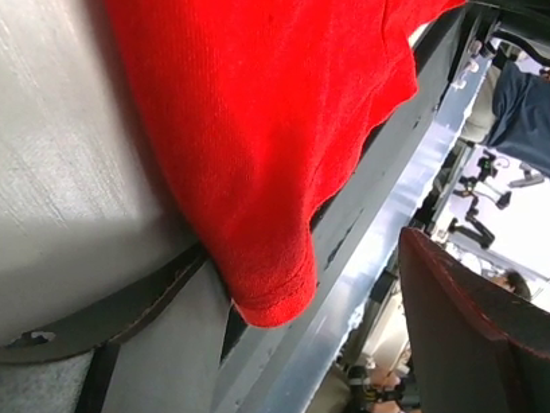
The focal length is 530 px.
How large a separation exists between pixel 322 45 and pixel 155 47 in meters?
0.046

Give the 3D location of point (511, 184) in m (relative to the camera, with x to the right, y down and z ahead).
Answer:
(1.720, -0.154, 3.697)

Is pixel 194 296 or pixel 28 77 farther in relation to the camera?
pixel 194 296

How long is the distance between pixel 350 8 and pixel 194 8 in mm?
70

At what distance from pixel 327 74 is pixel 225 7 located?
0.043 meters

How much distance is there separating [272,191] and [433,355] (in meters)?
0.049

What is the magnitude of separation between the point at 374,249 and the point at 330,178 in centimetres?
35.7

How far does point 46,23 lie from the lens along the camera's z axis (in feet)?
0.212

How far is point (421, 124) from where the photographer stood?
377 millimetres

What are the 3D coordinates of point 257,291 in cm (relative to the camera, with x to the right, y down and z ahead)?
(-0.4, 2.2, 13.8)

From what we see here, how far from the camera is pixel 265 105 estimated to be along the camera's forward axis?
105mm

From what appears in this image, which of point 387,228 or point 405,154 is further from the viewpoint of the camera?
point 387,228

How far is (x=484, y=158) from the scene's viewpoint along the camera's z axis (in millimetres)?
3928

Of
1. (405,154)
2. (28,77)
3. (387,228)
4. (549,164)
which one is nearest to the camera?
(28,77)

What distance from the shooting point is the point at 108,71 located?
0.078 meters

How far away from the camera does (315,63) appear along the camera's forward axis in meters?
0.113

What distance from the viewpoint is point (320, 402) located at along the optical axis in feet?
3.595

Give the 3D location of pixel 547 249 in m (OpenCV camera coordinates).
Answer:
(2.166, 0.344, 4.033)

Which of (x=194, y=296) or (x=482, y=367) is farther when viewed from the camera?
(x=194, y=296)

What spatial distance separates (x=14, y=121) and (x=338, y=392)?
110.7cm

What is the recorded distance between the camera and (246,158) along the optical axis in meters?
0.107

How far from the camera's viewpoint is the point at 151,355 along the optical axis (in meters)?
0.085

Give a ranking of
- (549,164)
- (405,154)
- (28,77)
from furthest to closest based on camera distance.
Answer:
(549,164), (405,154), (28,77)
